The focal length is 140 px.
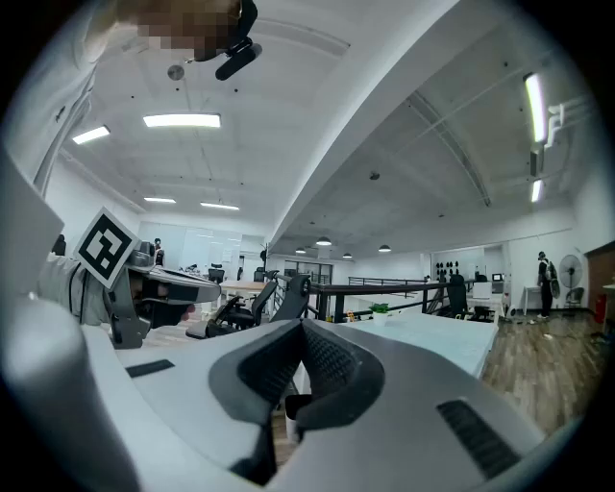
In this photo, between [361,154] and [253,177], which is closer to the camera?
[361,154]

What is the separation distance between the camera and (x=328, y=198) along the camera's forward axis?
14.719 feet

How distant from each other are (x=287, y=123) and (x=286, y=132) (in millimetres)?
201

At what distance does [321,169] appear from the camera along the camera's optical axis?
1.383 metres

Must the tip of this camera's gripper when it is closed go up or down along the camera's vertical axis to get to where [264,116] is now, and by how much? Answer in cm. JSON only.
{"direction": "up", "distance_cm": 230.9}

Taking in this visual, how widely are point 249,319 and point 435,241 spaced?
656.9cm

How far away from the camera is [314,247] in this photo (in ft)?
23.320

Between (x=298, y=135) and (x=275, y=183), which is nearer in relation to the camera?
(x=298, y=135)

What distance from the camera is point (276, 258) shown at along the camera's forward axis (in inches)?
285.67

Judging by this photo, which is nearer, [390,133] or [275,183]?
[390,133]

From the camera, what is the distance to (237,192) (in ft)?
14.837

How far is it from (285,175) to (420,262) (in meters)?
6.098

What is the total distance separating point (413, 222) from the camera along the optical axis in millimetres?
5289

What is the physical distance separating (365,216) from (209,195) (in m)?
6.102

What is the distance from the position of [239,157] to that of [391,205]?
4.775m

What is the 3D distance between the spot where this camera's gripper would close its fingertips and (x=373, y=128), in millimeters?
1300

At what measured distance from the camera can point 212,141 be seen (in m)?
2.383

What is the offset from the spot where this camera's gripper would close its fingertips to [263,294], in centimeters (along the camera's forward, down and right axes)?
(189.2, 63.2, -60.7)

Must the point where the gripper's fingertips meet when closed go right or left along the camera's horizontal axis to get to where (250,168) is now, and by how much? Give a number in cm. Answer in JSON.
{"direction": "left", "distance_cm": 145.1}

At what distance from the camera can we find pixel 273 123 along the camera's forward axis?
6.855ft

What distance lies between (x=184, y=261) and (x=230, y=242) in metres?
1.758

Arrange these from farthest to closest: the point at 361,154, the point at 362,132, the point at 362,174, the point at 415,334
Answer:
the point at 362,174
the point at 361,154
the point at 362,132
the point at 415,334

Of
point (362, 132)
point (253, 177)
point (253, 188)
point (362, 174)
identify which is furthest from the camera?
point (253, 188)

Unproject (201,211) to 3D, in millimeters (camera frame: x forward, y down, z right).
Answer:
(4629, -1324, -3904)

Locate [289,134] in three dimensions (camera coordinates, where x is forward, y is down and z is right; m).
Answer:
(2.326, -2.153, -0.311)

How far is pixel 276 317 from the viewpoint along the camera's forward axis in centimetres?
119.1

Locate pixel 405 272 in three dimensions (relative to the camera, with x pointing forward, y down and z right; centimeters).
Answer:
(538.3, 106.6, 423.6)
